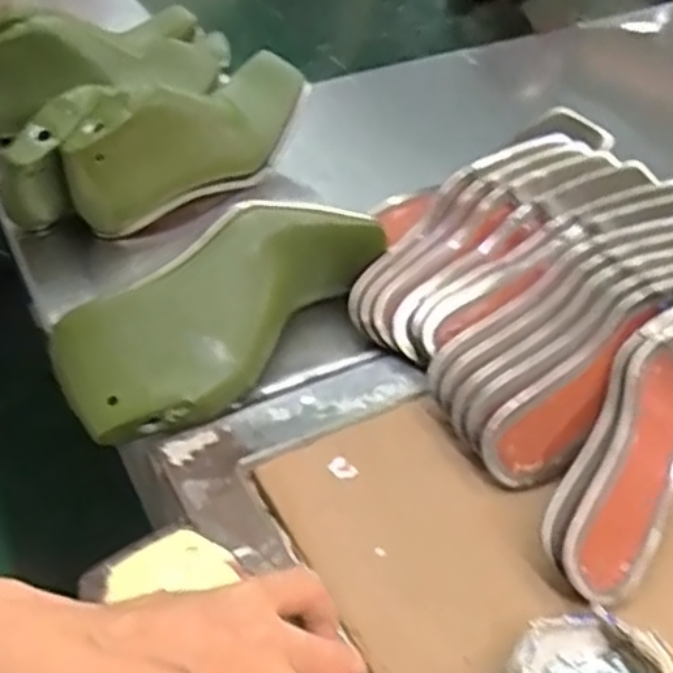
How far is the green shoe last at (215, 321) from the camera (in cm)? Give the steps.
Edge pixels: (72, 409), (374, 219)
Real span: about 22.9 cm
Span in pixels = sqrt((374 - 72)^2 + (409 - 219)^2) = 357 px
Focal length: about 840 px
Distance from the camera = focal length * real span / span in pixels = 840 * 22.9 / 357 = 53.9 cm
